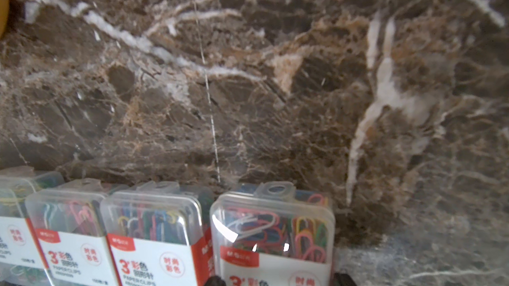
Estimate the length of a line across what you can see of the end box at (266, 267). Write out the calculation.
Actual size ≈ 5.0 cm
Edge pixels: (215, 265), (332, 271)
Size in the image = √((332 - 215)² + (271 - 265)²) = 117 px
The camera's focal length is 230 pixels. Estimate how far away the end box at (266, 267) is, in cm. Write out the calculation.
Distance = focal length × actual size / size in the image = 230 × 5.0 / 117 = 9.8 cm
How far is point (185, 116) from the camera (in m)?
0.111
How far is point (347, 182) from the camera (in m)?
0.101
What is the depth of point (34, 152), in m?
0.147
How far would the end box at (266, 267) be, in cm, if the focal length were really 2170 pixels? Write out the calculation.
Distance = focal length × actual size / size in the image = 2170 × 5.0 / 117 = 92.7 cm
